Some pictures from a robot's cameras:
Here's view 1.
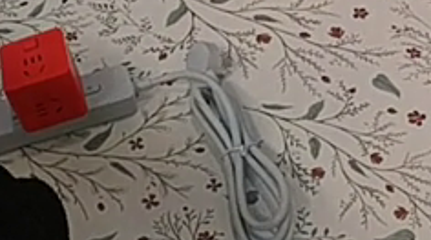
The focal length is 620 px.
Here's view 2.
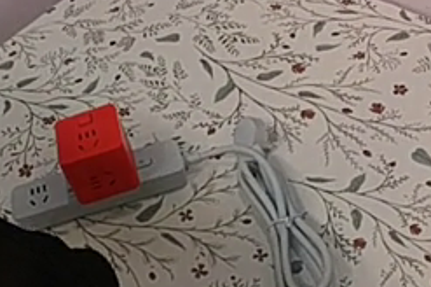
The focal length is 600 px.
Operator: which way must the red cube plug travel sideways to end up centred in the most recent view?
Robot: Right
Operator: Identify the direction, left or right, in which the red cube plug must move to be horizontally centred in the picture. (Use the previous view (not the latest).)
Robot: Right
